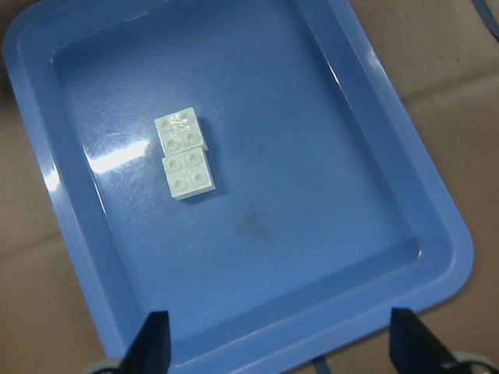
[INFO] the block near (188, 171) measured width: 3.3 centimeters.
